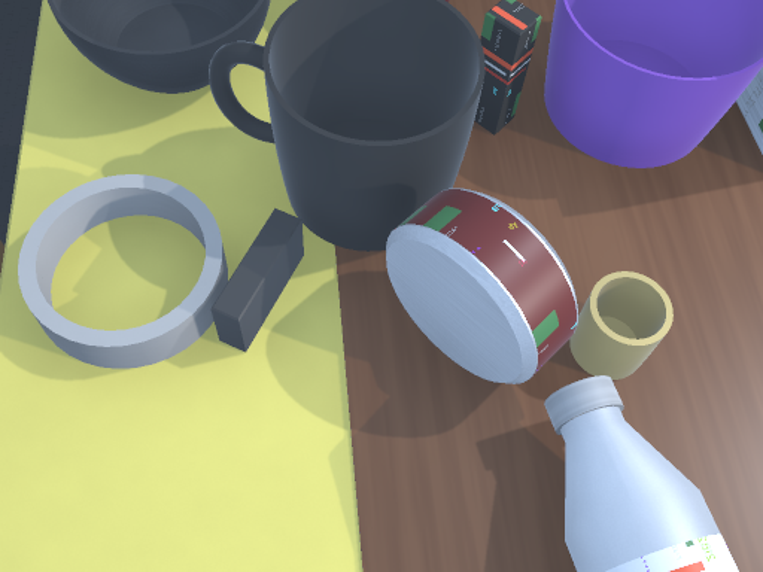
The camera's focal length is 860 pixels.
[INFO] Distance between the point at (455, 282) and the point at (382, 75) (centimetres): 14.5 centimetres
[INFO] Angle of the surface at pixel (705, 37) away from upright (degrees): 7 degrees
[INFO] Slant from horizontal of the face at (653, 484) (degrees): 24 degrees
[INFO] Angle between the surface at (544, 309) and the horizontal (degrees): 48 degrees
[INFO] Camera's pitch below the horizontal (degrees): 61 degrees
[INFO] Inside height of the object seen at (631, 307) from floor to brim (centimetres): 3.7 centimetres
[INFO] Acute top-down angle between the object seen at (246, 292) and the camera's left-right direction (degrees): 65 degrees
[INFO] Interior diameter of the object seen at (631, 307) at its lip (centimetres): 3.0 centimetres
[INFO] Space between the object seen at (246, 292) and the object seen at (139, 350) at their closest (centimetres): 0.8 centimetres
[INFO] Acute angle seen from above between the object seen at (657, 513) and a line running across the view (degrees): 73 degrees
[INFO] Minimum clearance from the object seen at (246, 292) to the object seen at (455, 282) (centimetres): 4.4 centimetres
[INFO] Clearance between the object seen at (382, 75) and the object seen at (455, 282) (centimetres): 0.6 centimetres
